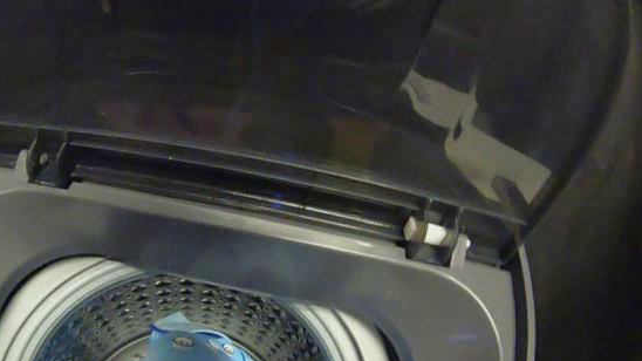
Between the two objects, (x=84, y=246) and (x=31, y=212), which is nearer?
(x=31, y=212)

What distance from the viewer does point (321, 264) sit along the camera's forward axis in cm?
21.1

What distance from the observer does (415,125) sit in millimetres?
188

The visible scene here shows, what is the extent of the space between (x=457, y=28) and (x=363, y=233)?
0.440 ft

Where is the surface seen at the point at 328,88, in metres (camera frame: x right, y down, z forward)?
(0.006, -0.048, 0.174)

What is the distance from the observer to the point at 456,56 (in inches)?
6.36

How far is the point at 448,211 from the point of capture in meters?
0.22

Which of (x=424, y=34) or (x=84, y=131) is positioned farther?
(x=84, y=131)

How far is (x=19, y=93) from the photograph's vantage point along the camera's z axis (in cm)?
15.6

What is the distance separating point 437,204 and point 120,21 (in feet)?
0.64

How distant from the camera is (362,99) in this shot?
178 mm

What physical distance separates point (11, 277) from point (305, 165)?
19.6cm

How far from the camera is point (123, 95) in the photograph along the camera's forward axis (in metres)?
0.17

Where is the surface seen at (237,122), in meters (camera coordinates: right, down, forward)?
(-0.039, -0.033, 0.184)

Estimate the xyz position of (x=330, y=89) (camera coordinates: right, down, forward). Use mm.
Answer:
(7, -47, 175)

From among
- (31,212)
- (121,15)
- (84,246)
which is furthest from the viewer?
(84,246)

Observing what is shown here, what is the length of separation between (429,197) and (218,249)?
124 millimetres

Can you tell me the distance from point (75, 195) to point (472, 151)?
8.50 inches

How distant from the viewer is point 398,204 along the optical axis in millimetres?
219

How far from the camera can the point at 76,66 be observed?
0.501 feet

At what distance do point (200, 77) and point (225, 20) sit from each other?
0.04 metres

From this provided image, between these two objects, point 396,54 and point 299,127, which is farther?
point 299,127

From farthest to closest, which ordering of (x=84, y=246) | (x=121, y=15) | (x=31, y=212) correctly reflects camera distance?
(x=84, y=246) > (x=31, y=212) > (x=121, y=15)
